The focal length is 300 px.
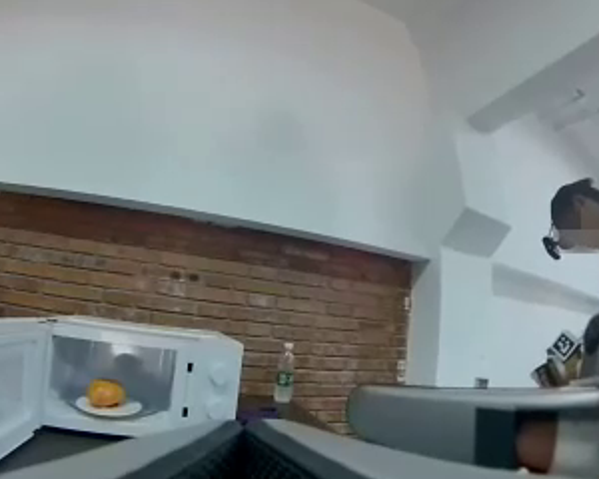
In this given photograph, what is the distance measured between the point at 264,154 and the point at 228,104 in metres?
0.262

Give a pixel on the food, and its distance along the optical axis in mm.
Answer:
(104, 392), 525 mm

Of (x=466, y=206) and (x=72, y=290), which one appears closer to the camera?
(x=72, y=290)

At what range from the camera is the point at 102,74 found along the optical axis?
992 millimetres

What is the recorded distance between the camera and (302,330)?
1.222 meters

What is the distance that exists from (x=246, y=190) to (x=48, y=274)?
814 millimetres

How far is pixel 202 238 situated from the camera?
3.747 ft

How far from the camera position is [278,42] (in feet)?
4.526

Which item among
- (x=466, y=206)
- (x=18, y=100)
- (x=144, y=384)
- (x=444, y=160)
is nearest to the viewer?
(x=144, y=384)

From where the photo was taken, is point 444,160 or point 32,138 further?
point 444,160

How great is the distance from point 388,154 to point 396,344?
2.999 feet

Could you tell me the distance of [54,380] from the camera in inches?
21.01

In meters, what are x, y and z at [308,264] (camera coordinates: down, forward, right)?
(0.106, 1.301, 0.040)

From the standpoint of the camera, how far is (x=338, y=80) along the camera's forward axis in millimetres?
1463

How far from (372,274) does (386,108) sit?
2.833ft

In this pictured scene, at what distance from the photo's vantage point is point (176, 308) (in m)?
1.038

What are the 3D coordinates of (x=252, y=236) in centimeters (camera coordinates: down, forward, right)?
(-1.4, 122.8, -19.1)

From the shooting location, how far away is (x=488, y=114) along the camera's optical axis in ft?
4.683
